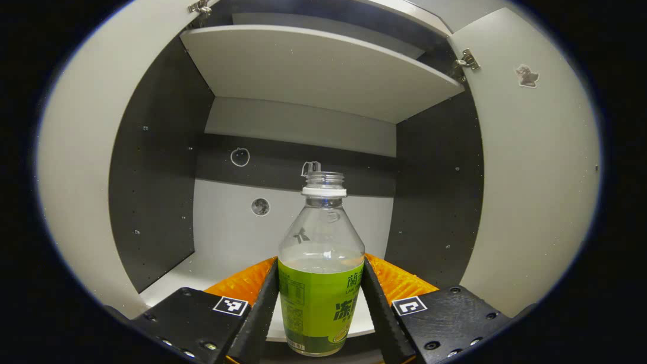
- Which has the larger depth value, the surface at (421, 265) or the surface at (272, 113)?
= surface at (272, 113)
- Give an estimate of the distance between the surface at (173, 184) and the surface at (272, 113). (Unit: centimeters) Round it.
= 27
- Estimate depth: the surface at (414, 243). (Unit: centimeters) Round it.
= 36
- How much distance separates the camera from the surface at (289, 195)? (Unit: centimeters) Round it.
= 40
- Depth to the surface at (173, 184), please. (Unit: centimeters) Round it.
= 26
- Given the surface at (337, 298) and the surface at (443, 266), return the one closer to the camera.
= surface at (337, 298)
